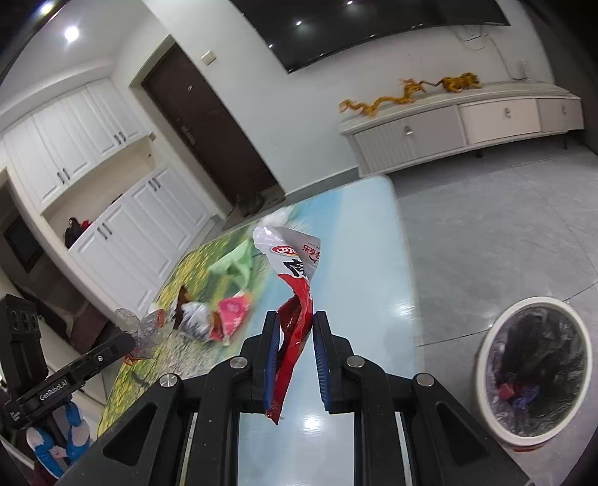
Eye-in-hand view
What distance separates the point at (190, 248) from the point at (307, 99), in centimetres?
That's roughly 172.8 centimetres.
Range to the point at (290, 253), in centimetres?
It's roughly 13.7 centimetres from the lens.
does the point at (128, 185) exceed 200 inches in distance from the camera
No.
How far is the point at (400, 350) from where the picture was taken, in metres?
It's roughly 0.157 metres from the lens.
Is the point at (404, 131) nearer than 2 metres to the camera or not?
Yes.
